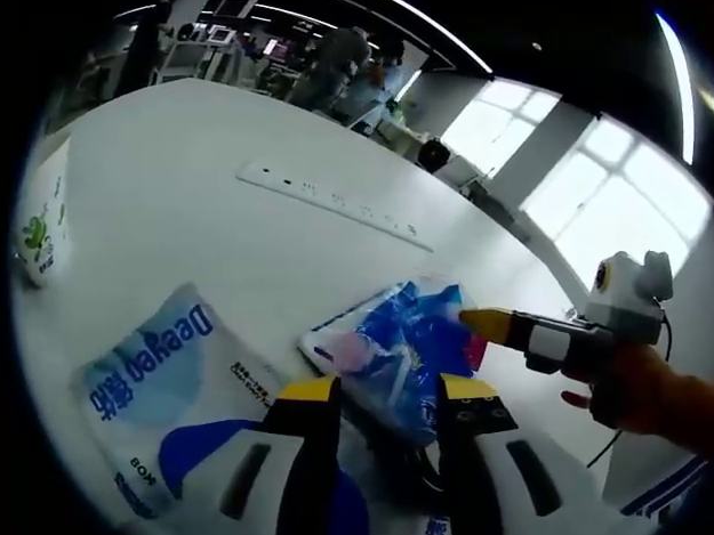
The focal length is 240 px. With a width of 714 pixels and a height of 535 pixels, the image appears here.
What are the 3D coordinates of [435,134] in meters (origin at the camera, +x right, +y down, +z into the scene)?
(1.439, -2.578, 3.942)

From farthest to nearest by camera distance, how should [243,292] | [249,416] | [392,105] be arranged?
[392,105] > [243,292] > [249,416]

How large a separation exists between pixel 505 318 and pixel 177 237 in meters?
0.25

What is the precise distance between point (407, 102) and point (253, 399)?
6354 millimetres

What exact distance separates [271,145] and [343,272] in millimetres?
266

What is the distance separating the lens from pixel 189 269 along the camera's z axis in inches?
5.38

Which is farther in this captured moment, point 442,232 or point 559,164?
point 559,164

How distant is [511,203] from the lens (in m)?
2.35

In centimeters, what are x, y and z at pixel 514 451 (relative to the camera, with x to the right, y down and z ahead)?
(4.3, 5.3, 4.3)

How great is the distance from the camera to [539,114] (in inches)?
80.80

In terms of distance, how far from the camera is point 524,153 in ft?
7.30

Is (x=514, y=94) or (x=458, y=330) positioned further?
(x=514, y=94)

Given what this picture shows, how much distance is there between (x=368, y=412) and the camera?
0.12 meters

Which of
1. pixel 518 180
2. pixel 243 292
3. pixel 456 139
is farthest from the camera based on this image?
pixel 456 139

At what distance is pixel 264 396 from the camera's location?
10.1 cm

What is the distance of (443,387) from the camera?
89 mm

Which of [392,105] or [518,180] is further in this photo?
[392,105]

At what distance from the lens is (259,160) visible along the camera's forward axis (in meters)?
0.28

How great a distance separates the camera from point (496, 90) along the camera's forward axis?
276.7cm

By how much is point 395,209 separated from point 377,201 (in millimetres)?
36

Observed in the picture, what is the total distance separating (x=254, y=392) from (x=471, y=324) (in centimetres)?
15.8

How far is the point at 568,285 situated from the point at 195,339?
2452mm

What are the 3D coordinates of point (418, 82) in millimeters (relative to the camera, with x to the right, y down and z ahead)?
(1410, -4728, 4667)
